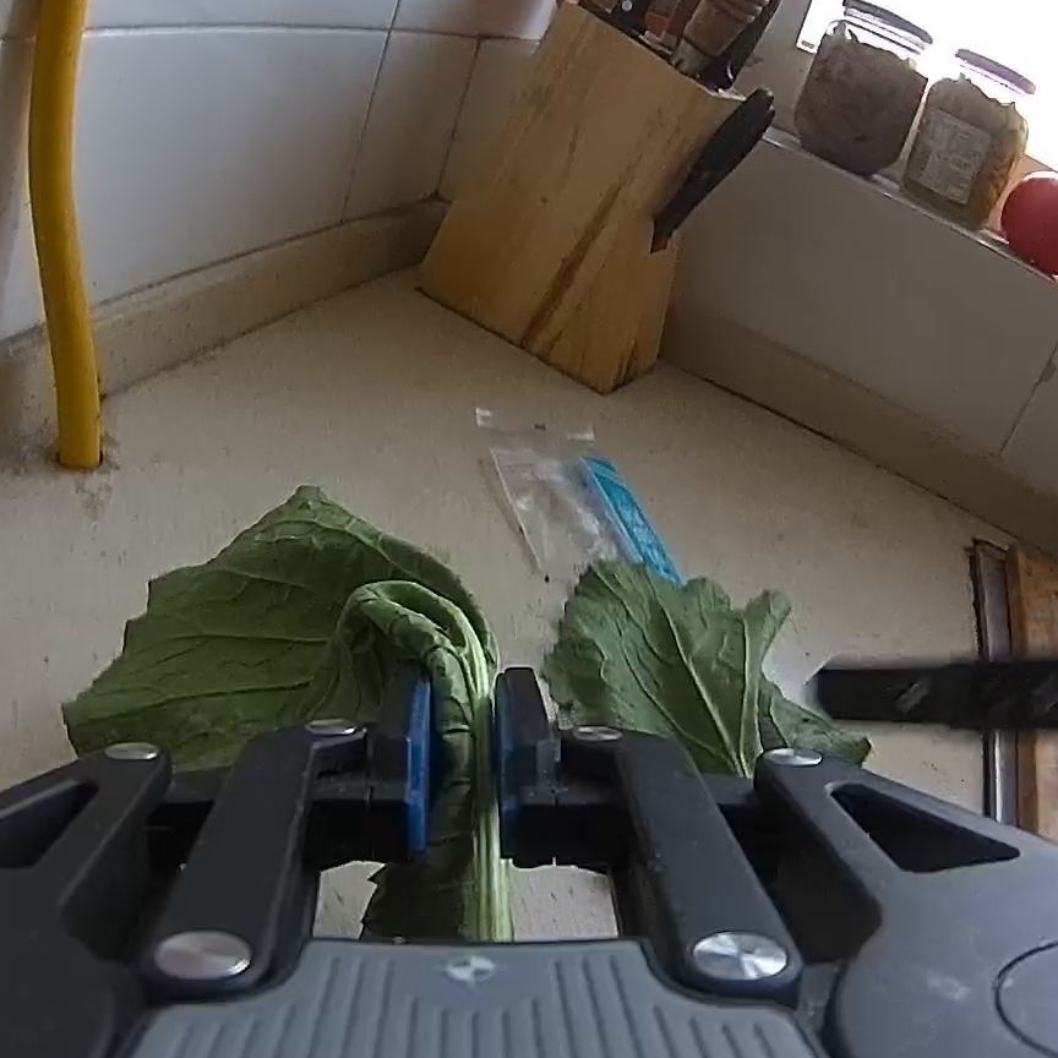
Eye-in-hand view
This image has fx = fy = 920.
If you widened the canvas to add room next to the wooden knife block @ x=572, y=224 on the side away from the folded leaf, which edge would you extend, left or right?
right
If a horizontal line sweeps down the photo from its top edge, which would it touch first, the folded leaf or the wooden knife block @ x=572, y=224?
the wooden knife block
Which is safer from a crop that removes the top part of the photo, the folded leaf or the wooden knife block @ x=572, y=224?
the folded leaf
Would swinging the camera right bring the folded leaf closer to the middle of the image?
no
